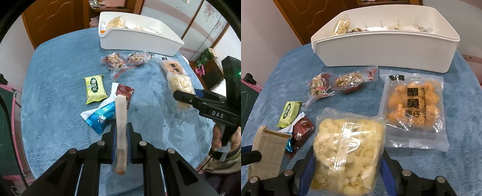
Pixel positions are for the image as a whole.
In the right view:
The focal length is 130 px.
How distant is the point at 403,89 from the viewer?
0.553 feet

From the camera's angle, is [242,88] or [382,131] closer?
[382,131]

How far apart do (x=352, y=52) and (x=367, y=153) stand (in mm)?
207

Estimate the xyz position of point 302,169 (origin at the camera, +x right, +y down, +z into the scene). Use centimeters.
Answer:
(-4.0, 4.8, 6.8)

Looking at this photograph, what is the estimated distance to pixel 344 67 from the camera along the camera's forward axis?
286 mm

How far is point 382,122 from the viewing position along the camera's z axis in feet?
0.324

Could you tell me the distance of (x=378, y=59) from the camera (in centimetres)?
23.8

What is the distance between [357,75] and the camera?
220 millimetres

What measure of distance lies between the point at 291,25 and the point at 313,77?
1412 mm

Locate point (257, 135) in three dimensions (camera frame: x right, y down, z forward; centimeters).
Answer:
(-15.2, 5.0, 12.9)

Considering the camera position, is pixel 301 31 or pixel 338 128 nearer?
pixel 338 128

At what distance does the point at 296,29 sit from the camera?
123.8 centimetres

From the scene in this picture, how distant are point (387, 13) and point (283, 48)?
1.238 m

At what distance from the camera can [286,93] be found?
29.0 centimetres

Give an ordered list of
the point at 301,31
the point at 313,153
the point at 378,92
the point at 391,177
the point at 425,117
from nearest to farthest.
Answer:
1. the point at 391,177
2. the point at 313,153
3. the point at 425,117
4. the point at 378,92
5. the point at 301,31

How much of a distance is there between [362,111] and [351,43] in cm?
12.8

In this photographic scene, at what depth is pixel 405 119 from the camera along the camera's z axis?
0.138 metres
